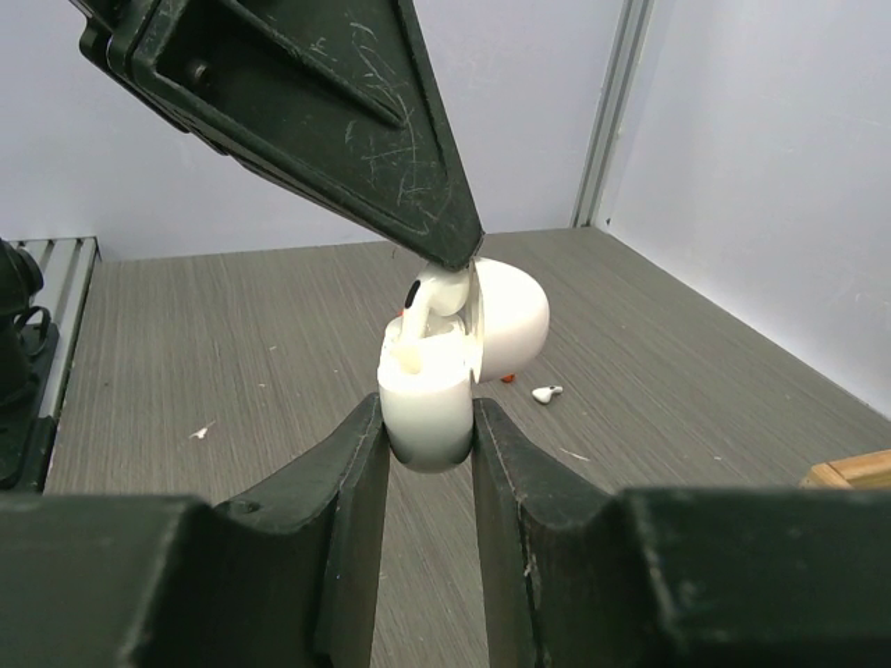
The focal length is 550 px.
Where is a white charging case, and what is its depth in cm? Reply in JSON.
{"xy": [421, 391], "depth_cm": 11.3}
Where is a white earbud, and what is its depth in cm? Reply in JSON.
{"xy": [439, 295], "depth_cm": 13.2}
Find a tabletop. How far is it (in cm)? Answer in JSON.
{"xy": [210, 350], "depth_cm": 50.6}
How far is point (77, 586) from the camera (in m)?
0.030
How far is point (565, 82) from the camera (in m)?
0.779
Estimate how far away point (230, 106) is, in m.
0.118
